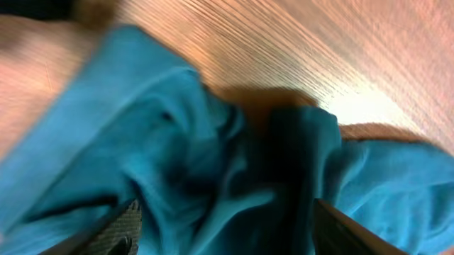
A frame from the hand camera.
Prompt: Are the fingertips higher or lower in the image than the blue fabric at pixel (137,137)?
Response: Lower

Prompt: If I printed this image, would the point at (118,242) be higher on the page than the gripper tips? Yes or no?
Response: No

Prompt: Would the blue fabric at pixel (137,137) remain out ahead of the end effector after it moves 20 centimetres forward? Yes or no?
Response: No

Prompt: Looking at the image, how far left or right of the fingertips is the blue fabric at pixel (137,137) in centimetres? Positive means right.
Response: -6.1

